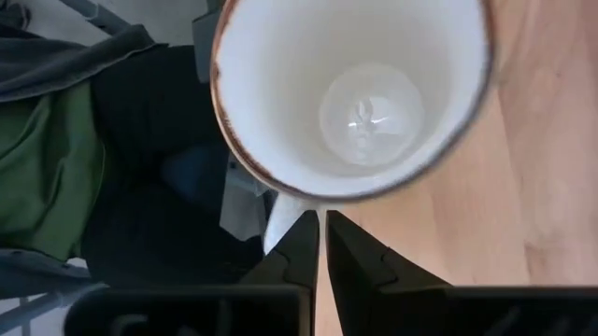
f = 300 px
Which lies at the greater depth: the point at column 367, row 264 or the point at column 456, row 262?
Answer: the point at column 456, row 262
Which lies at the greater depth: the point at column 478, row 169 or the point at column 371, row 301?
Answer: the point at column 478, row 169
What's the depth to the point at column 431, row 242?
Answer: approx. 199 mm
